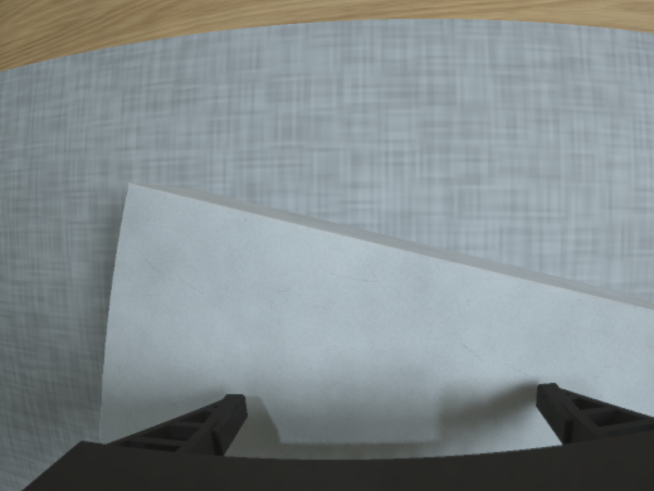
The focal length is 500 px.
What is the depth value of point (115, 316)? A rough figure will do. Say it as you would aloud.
seventeen centimetres
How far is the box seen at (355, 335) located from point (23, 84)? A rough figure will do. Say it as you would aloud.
twenty-three centimetres
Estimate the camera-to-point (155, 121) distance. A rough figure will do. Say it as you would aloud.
twenty-two centimetres
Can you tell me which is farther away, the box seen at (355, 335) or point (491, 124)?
point (491, 124)
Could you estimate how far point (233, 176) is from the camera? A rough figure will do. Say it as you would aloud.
twenty-two centimetres
